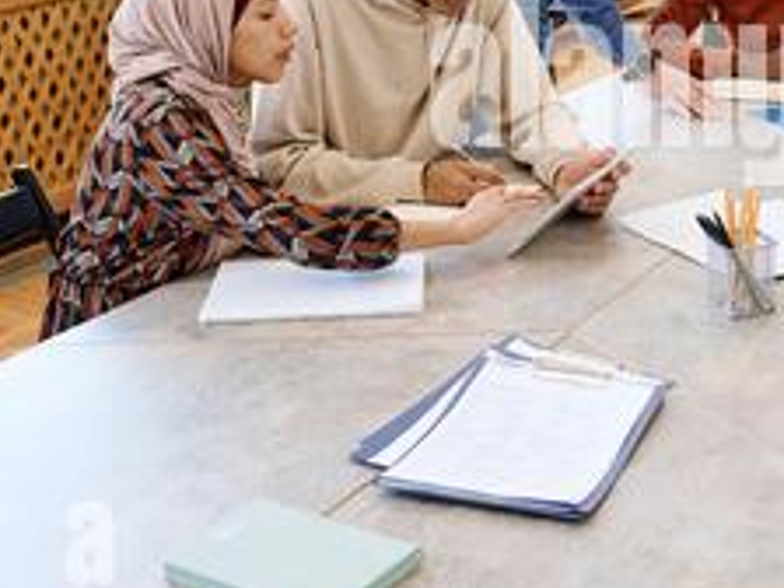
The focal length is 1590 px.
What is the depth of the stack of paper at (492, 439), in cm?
160.8
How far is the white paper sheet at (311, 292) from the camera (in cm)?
202.0
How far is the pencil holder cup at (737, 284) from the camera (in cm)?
196.0
